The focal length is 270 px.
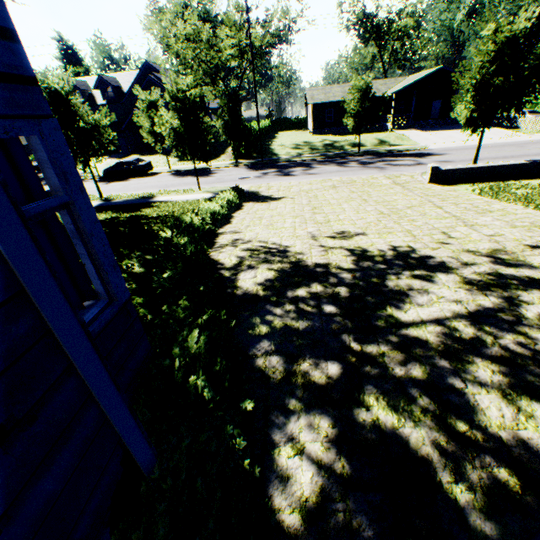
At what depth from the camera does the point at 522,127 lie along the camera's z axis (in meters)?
30.9

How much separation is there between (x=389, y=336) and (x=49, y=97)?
20.9m

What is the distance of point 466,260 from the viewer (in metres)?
5.57

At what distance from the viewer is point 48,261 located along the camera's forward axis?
136cm

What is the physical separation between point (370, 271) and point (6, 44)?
218 inches

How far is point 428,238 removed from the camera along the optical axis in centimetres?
674

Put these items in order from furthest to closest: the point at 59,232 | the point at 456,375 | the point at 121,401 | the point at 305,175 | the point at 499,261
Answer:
the point at 305,175 > the point at 499,261 > the point at 456,375 > the point at 59,232 > the point at 121,401

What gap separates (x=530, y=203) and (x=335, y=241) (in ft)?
25.2

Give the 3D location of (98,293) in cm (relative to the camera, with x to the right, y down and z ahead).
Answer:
(-168, 23, 264)

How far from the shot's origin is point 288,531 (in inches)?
86.5

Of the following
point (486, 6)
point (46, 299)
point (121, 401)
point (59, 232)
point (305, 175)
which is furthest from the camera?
point (486, 6)

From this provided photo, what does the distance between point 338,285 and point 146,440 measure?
4018 millimetres

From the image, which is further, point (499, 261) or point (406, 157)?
point (406, 157)

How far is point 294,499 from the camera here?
2.37 m

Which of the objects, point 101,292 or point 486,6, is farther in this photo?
point 486,6

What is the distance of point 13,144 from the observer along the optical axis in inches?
77.9

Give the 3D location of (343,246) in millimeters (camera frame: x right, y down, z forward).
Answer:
(1832, -576, 6699)

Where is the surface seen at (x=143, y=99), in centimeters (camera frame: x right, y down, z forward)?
(-1169, -1573, 2486)

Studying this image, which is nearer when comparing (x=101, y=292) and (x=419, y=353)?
(x=101, y=292)

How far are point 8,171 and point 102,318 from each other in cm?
128

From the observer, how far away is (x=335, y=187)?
15.7m

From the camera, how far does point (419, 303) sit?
452 centimetres

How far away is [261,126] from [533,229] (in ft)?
131
